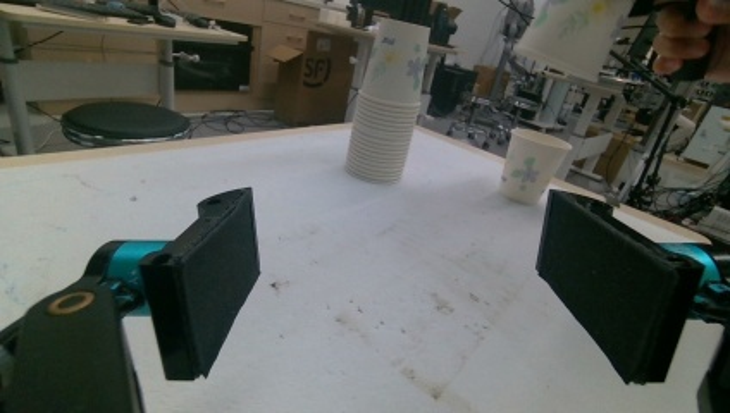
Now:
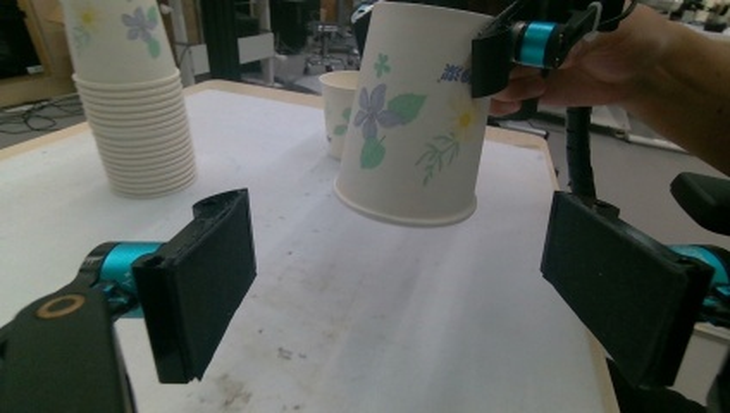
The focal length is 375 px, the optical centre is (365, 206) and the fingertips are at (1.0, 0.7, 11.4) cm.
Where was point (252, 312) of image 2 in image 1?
[449, 268]
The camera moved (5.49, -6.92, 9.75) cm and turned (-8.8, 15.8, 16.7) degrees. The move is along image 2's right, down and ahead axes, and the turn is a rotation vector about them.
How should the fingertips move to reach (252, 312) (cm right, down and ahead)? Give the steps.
Match in image 1: (449, 268)
Lens distortion: small
With the camera's turn undone = (449, 268) rotated by (8.8, -15.8, -16.7) degrees = (351, 198)
Shift in y = 198 - 312 = -114 px
Pixels from centre = 198 - 206 = -8 px
Depth = (focal length * move down - pixels from centre * move ahead) / shift = (375 * (-6.92) - (-8) * 9.75) / (-114) = (-2595 - (-78)) / (-114) = -2517 / (-114) = 22.1 cm
Right of the camera = (x - centre x) * depth / focal length = (252 - 365) * 22.1 / 375 = -6.7 cm
Down from the camera = (y - centre y) * depth / focal length = (312 - 206) * 22.1 / 375 = 6.2 cm
Offset = (right, down, depth) - fingertips = (-6.7, 6.2, 22.1) - (1.0, 0.7, 11.4) = (-7.7, 5.5, 10.7) cm
Between the fingers? no
